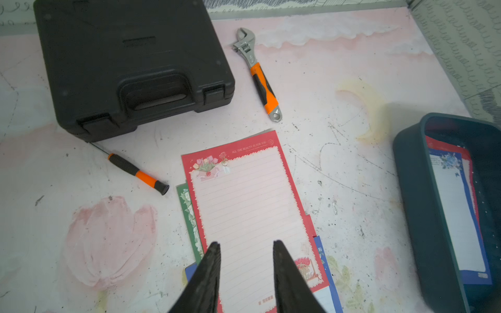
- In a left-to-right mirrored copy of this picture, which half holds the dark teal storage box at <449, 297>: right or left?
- left
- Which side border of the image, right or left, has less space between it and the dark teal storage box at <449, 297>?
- right
